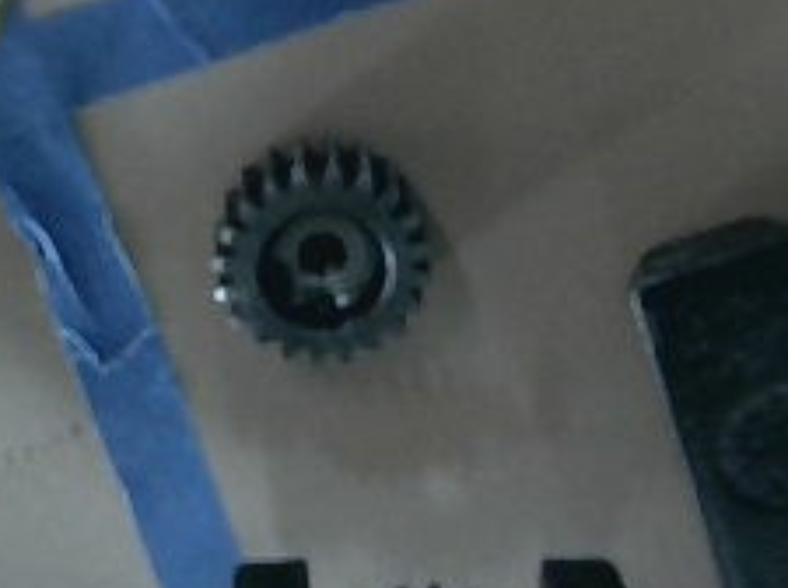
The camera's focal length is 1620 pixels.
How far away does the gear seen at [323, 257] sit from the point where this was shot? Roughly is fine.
Maybe 17 centimeters.

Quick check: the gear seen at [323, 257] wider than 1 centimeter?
yes

